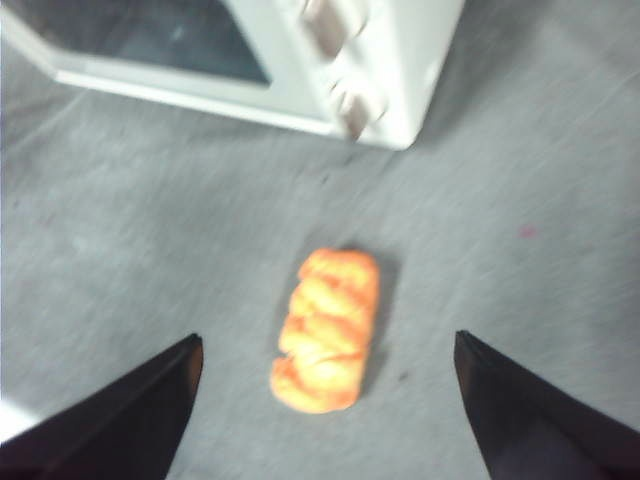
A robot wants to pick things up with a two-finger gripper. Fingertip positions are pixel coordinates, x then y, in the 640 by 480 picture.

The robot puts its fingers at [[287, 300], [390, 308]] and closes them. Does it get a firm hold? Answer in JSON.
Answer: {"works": true}

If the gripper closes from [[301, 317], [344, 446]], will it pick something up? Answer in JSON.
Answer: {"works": false, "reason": "finger_hits_object"}

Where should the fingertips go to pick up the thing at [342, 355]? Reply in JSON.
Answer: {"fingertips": [[280, 320], [387, 338]]}

